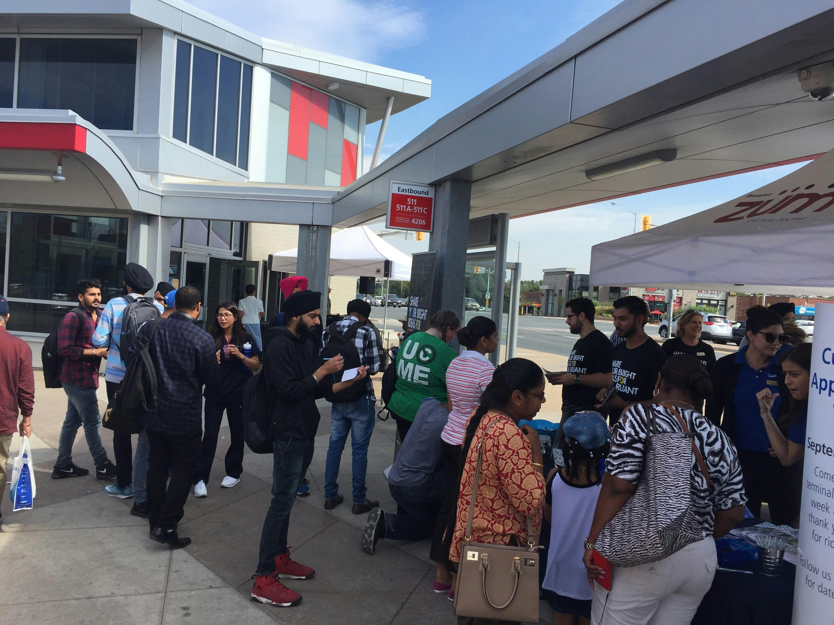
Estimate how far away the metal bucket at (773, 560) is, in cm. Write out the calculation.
Edges: (772, 548), (772, 576)
Actual size ≈ 13.1 cm
Size in the image = 576 − 548 = 28 px
Focal length ≈ 580 px
Depth = focal length × actual size / size in the image = 580 × 13.1 / 28 = 271.4 cm
